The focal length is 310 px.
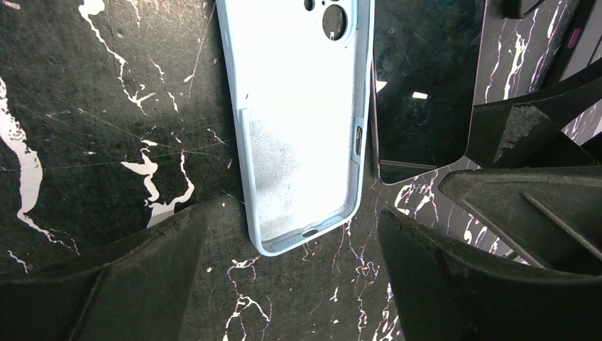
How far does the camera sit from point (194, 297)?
16.8 cm

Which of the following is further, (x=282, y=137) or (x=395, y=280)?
(x=282, y=137)

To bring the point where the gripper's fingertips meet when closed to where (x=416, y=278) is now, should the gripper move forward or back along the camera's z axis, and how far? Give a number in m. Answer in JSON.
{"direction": "back", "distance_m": 0.047}

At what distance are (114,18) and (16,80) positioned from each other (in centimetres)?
3.6

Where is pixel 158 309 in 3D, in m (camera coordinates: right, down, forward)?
(-0.045, 0.044, 0.100)

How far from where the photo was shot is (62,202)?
11.4cm

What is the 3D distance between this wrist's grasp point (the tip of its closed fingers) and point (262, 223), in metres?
0.03

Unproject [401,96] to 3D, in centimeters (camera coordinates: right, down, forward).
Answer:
(6.7, -4.9, 19.4)

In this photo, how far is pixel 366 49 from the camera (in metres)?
0.16

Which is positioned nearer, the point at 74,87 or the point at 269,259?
the point at 74,87

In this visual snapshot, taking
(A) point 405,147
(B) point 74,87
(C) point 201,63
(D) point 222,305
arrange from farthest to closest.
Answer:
(A) point 405,147, (D) point 222,305, (C) point 201,63, (B) point 74,87

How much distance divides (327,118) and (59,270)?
0.434ft

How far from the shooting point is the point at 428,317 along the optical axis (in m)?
0.09

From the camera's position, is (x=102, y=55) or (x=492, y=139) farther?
(x=492, y=139)

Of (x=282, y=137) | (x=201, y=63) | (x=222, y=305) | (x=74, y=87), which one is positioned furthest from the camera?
(x=222, y=305)

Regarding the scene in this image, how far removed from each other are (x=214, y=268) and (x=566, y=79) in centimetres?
25.9

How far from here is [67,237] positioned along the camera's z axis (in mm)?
120

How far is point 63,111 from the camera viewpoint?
0.10m

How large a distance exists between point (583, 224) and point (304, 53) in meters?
0.15

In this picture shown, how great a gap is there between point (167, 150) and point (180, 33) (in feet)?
0.15

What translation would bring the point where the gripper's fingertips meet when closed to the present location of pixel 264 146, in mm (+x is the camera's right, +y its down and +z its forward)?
(-13, -31, 3)

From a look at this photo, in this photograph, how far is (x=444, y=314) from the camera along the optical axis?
0.08 meters

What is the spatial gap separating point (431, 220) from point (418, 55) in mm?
172

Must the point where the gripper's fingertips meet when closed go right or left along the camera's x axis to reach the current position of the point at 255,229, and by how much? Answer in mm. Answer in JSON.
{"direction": "left", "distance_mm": 19}

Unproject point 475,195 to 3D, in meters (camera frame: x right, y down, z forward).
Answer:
(0.089, 0.011, 0.150)

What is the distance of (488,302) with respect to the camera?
0.07m

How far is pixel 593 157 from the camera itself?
184 millimetres
